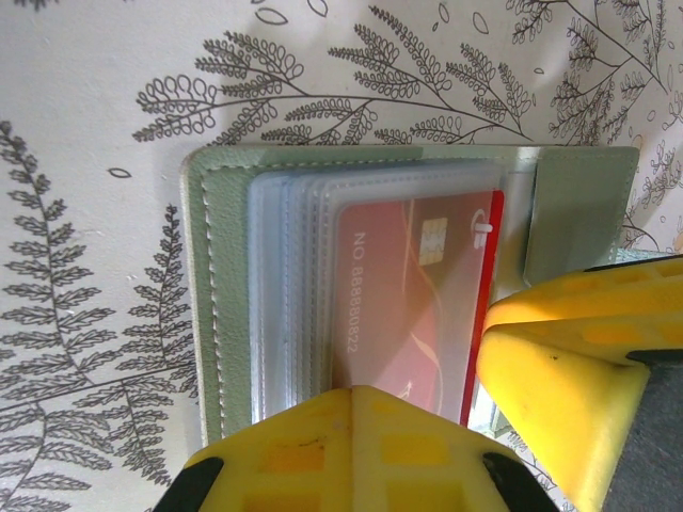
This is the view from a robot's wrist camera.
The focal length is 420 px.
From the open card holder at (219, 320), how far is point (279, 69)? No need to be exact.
About 2 inches.
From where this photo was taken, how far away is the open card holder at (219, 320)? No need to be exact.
Around 3 inches.
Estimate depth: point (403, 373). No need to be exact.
Estimated at 4 inches.
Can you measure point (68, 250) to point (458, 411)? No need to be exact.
Somewhere around 4 inches.
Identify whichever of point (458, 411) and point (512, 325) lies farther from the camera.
That would be point (458, 411).
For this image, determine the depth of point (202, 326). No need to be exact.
Roughly 3 inches.
